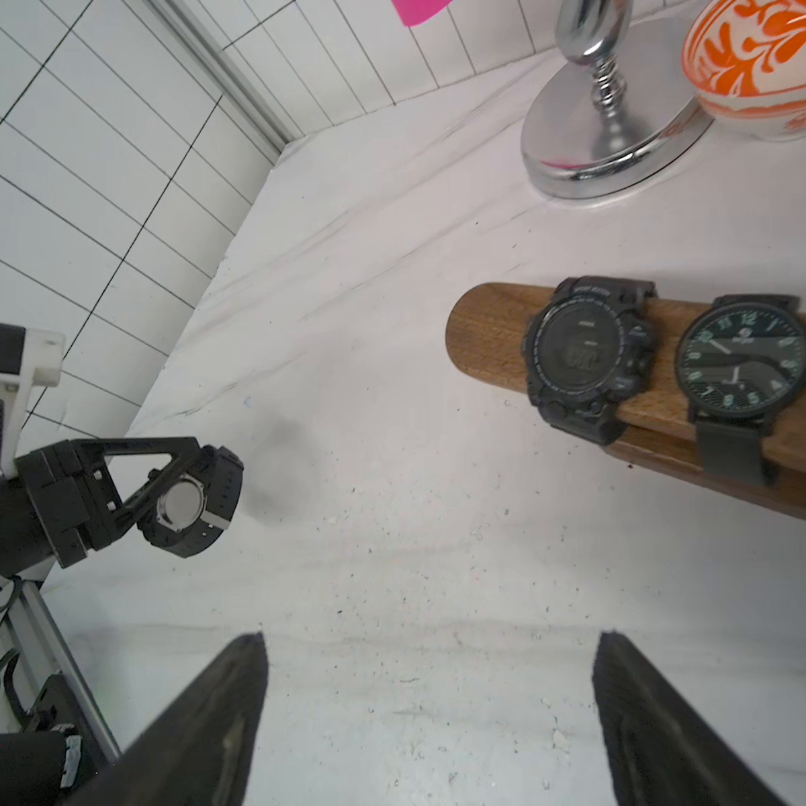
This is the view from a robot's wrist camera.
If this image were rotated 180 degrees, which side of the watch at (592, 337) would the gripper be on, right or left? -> Right
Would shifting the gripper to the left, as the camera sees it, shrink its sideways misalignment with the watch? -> No
